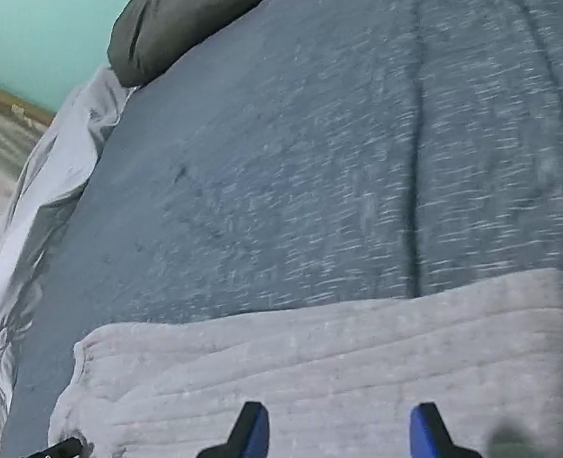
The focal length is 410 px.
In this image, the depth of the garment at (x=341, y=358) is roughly 21.0 centimeters.
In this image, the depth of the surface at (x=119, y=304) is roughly 48.0 centimeters.
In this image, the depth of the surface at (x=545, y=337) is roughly 13.7 centimeters.
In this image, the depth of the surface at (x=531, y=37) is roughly 22.7 centimeters.
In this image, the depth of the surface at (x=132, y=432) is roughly 31.7 centimeters.
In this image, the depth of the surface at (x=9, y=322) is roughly 84.5 centimeters.
